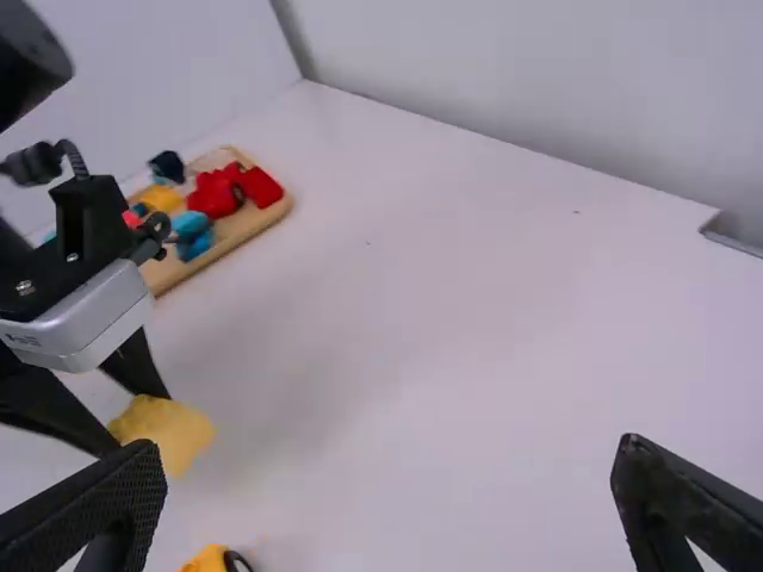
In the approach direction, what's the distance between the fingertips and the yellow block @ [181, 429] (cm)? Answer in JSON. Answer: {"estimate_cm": 11.9}
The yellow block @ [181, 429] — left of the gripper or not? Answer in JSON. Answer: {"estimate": true}
